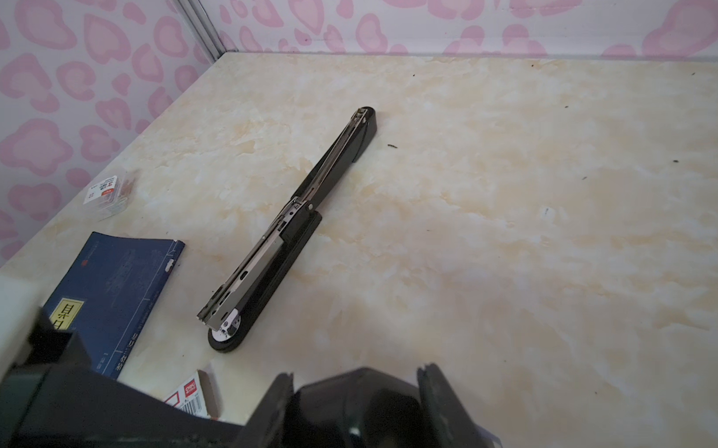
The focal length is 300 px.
> So how much further back is the black stapler at x=290, y=227 than the spot at x=504, y=371, then? A rough figure will do. Say it as you would aloud.
nine centimetres
> Compare the depth of the spot at x=105, y=408 and the spot at x=156, y=352; which is closer to the camera?
the spot at x=105, y=408
> Point to a blue book.
x=117, y=282
